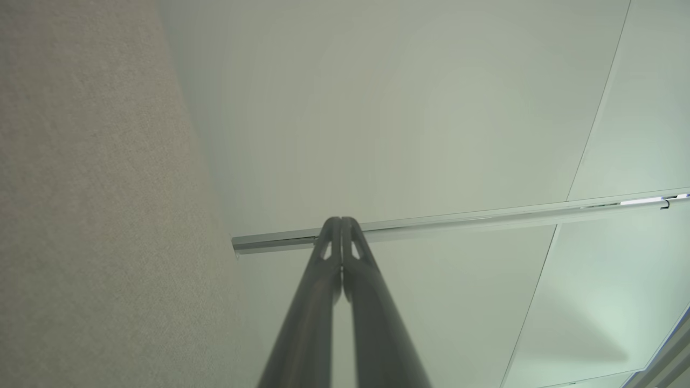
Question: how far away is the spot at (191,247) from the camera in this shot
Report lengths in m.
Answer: Roughly 0.299 m

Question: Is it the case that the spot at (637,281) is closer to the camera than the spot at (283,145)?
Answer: No

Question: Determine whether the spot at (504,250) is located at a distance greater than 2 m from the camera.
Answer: No

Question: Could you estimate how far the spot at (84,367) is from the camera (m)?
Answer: Roughly 0.153 m

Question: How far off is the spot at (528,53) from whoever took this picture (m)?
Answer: Roughly 0.612 m

